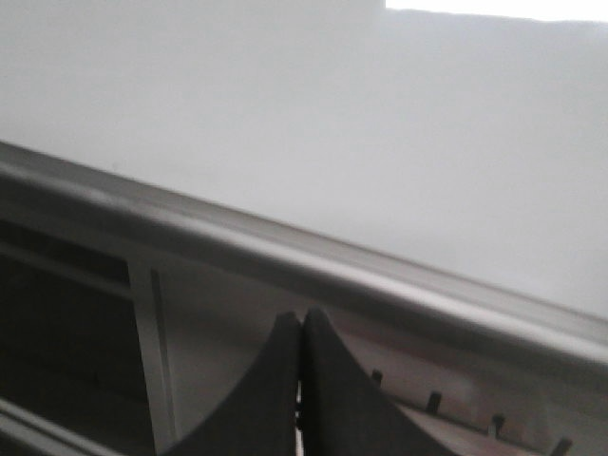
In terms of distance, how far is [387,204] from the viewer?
230 millimetres

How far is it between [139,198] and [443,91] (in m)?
0.168

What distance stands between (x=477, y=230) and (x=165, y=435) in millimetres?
390

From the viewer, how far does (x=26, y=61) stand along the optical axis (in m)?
0.284

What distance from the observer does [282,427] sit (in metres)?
0.067

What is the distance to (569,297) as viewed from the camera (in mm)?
212

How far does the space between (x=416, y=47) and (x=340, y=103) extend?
4.6 cm

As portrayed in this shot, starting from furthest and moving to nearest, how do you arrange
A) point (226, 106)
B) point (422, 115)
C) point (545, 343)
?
point (226, 106) > point (422, 115) > point (545, 343)

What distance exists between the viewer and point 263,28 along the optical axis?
0.829ft

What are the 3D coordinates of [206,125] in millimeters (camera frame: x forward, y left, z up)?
(255, 55, 50)

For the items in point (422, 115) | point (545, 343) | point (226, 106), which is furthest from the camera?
point (226, 106)

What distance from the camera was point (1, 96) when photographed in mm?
285

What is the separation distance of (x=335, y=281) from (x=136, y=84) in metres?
0.159

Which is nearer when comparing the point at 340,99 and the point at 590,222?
the point at 590,222

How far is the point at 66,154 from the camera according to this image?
10.69 inches

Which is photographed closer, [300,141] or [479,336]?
[479,336]

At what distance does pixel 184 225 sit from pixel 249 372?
17.3 centimetres

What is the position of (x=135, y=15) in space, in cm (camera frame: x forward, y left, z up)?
(27.1, 9.9, 11.7)

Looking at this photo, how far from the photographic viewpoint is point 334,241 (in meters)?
0.233

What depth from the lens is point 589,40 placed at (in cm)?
21.8

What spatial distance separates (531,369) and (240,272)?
0.504 feet

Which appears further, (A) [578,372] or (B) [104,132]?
(B) [104,132]

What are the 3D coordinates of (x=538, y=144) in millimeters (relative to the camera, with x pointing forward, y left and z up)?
(219, -108, 34)
